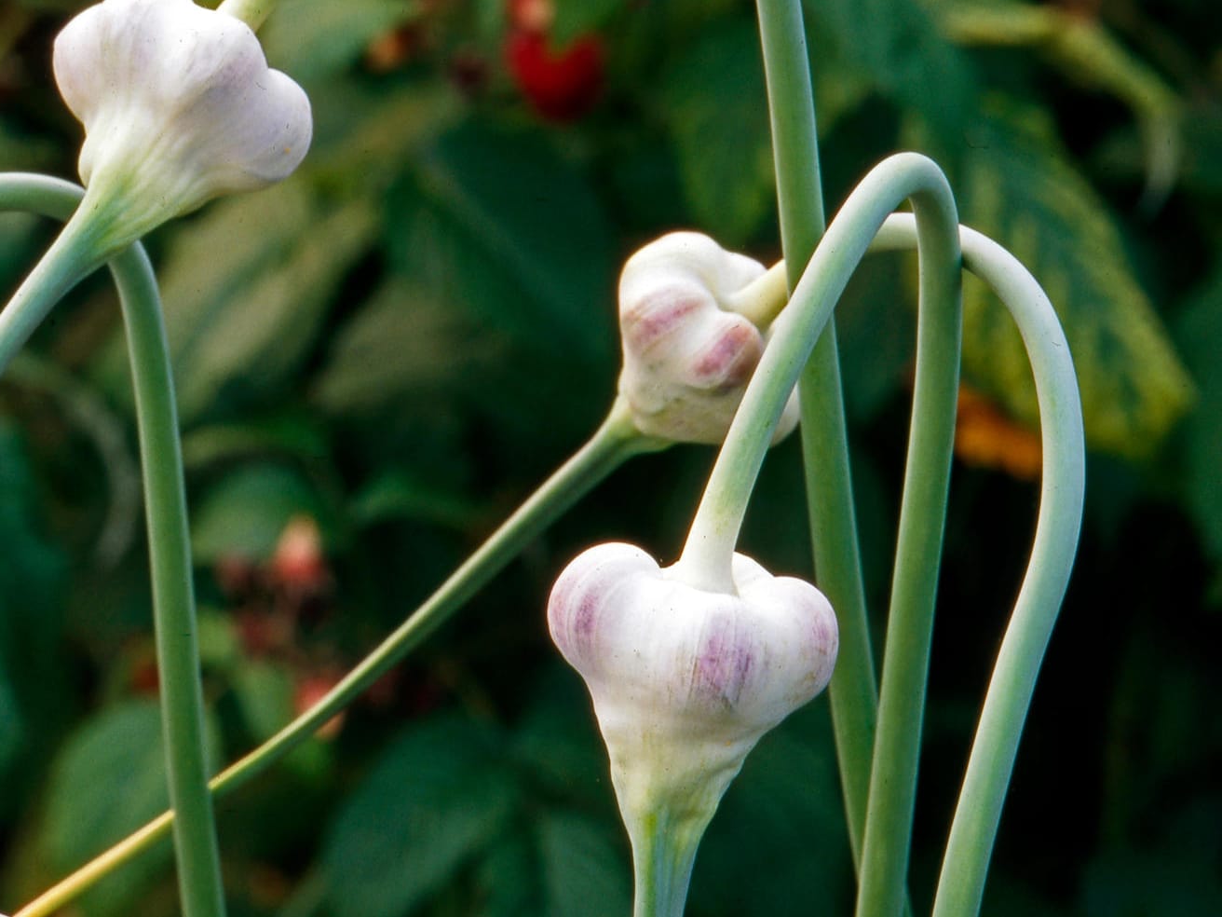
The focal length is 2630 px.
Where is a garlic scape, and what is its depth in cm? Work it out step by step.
Pixel: (174, 105)
Edge pixels: (67, 24), (277, 180)
Size in the image = sqrt((277 - 67)**2 + (180 - 24)**2) = 262 px
Actual size ~ 3.5 cm
Depth = focal length * actual size / size in the image = 2630 * 3.5 / 262 = 35.1 cm
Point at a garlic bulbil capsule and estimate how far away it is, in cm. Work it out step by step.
Pixel: (685, 672)
Edge pixels: (683, 883), (693, 572)
Size in the image = sqrt((693 - 683)**2 + (883 - 572)**2) = 311 px
Actual size ~ 3.8 cm
Depth = focal length * actual size / size in the image = 2630 * 3.8 / 311 = 32.1 cm
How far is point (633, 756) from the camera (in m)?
0.321
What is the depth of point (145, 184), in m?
0.351
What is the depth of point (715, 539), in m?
0.317
